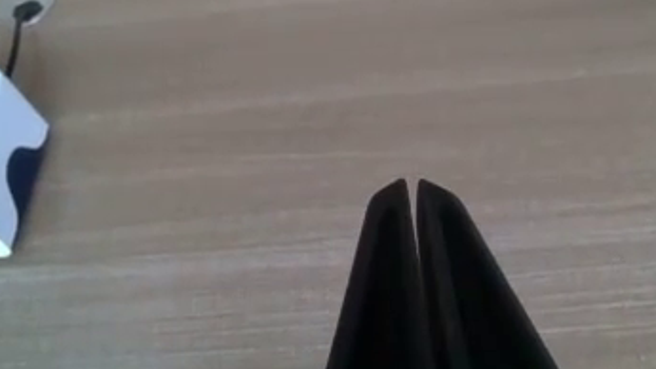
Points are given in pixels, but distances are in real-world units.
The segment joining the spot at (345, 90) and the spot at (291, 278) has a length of 146 mm.
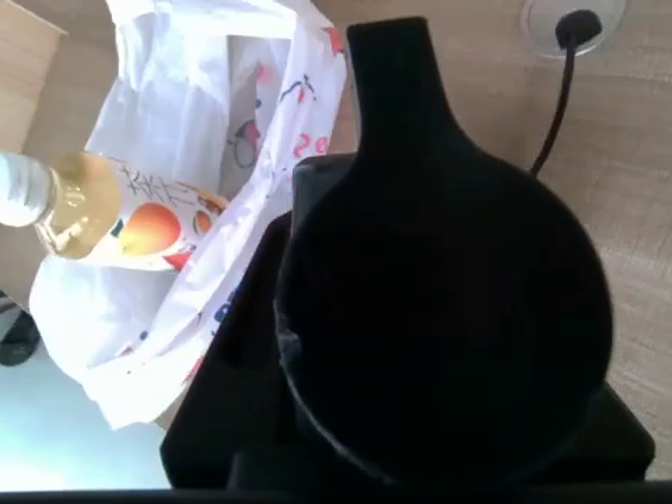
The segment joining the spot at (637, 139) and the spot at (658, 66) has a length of 42 mm.
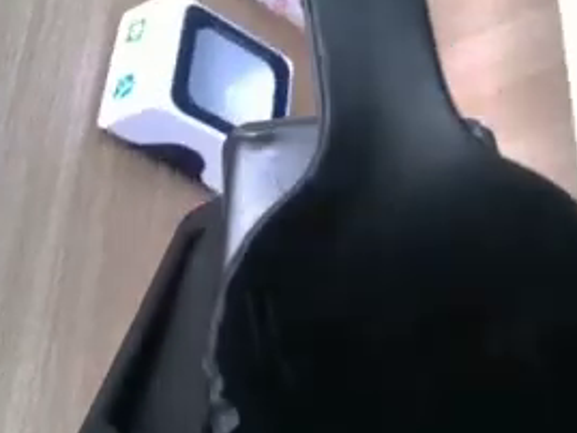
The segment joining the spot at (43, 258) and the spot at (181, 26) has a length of 160 mm.
